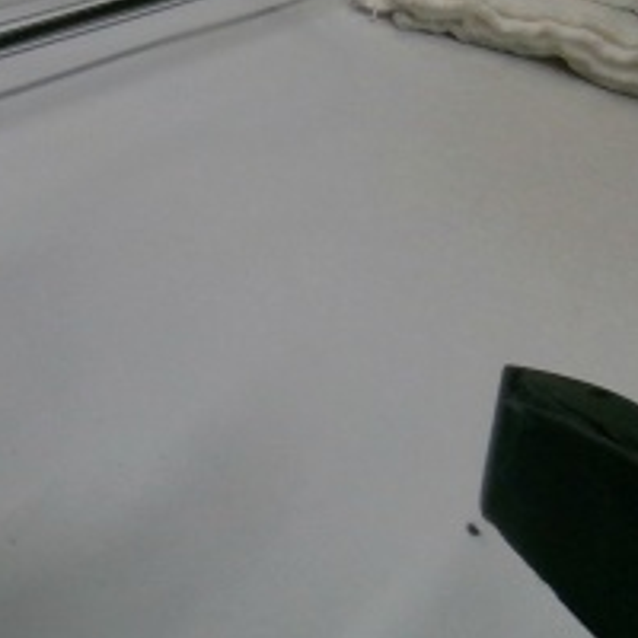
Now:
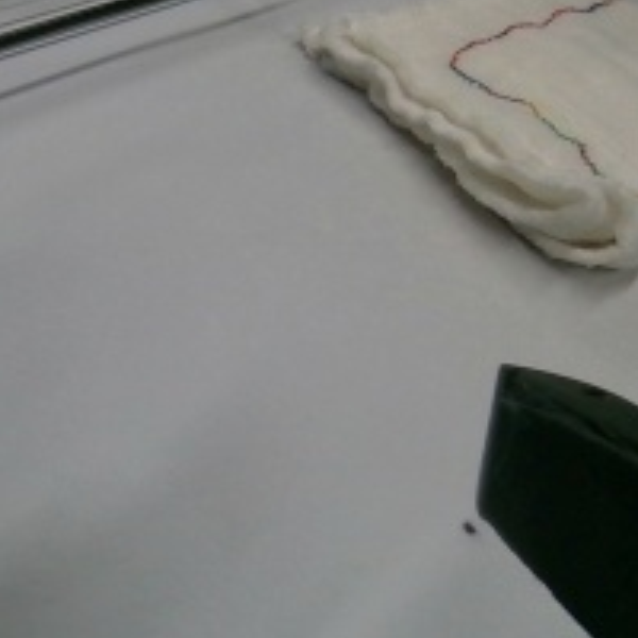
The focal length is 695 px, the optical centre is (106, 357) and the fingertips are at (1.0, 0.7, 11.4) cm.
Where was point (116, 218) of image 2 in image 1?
[151, 206]
